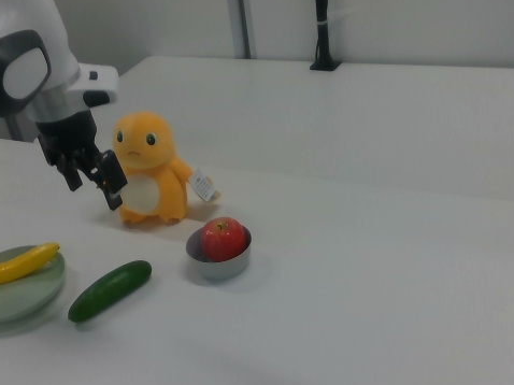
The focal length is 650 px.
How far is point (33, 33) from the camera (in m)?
0.766
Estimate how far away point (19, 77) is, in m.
0.743
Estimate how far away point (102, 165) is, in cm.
89.2
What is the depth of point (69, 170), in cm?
99.7
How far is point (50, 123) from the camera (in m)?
0.874
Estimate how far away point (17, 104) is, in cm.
75.5
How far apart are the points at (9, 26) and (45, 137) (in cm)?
18.2
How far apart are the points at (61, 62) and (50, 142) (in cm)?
12.1
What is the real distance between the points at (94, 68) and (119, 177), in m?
0.156
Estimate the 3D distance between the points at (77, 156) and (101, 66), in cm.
13.2
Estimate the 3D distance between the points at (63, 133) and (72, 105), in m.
0.048
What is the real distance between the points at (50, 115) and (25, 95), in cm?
9.4
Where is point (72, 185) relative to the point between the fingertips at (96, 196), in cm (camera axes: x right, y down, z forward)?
-4.0, -1.7, 1.4
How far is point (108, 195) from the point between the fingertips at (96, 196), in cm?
5.8
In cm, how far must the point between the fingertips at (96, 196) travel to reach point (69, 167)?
6.0
